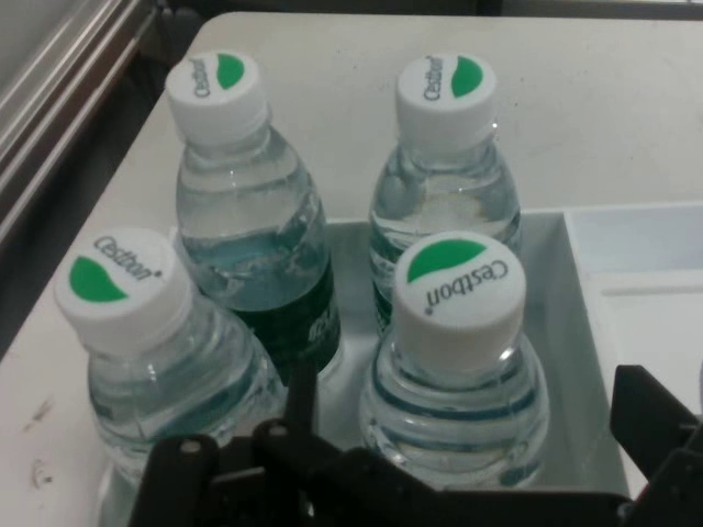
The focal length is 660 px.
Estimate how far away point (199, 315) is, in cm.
18.6
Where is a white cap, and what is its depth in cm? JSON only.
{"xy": [123, 290], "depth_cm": 16.4}
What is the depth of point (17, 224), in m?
0.594
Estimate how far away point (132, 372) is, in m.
0.181
